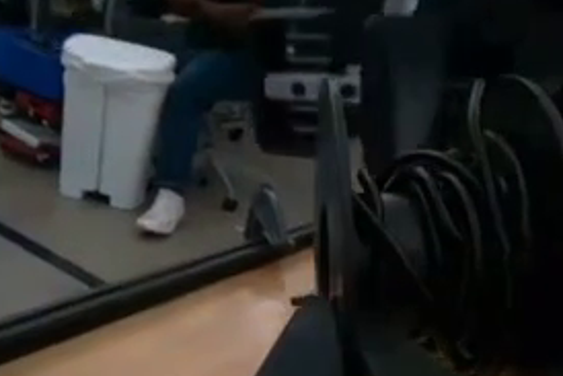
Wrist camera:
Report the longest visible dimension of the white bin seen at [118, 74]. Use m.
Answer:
0.67
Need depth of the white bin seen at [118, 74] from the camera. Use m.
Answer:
2.56
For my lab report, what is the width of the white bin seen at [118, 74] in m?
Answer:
0.38
